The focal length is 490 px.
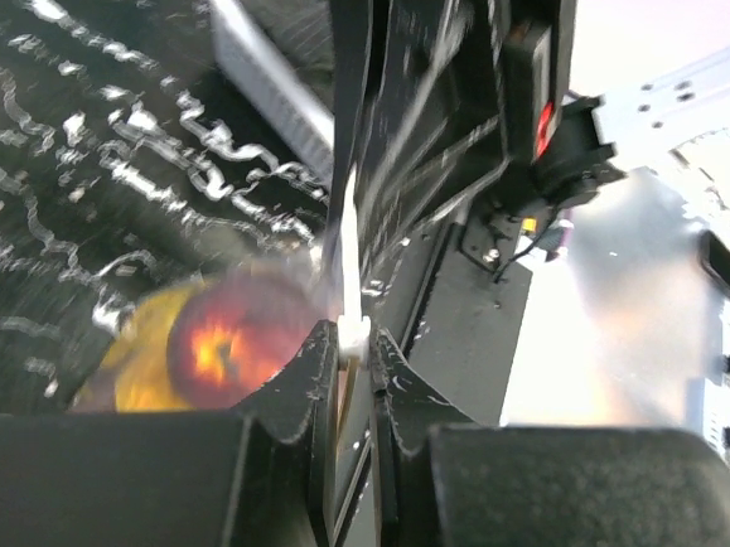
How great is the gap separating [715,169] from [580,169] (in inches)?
25.08

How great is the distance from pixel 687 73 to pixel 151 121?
431 mm

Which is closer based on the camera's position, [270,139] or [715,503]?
[715,503]

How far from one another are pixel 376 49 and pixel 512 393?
432mm

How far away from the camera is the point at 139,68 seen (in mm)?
399

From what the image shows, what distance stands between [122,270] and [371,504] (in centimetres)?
26.8

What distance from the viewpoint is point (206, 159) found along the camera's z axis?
0.408m

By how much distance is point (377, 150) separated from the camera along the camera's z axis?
0.153 metres

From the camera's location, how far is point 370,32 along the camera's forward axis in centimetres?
14.5

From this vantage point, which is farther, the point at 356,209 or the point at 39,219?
the point at 39,219

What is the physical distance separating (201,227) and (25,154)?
0.421 feet

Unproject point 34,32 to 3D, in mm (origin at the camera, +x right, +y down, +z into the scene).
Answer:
(-250, -182, 366)

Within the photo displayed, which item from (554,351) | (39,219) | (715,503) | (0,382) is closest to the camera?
(715,503)

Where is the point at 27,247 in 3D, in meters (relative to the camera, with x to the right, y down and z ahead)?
(-0.229, -0.017, 0.329)

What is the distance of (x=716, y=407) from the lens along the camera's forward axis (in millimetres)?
690

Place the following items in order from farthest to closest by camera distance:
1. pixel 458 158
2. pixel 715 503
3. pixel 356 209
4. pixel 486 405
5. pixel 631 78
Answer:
pixel 631 78, pixel 486 405, pixel 458 158, pixel 356 209, pixel 715 503

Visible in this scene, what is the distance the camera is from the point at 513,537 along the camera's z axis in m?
0.030

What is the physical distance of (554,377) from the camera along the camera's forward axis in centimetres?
54.2

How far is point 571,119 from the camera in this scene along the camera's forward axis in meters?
0.430

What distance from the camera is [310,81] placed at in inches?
13.26

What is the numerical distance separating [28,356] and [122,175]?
0.473 feet

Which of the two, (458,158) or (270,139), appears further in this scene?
(270,139)

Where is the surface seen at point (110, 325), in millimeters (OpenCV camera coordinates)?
(-178, 37, 342)
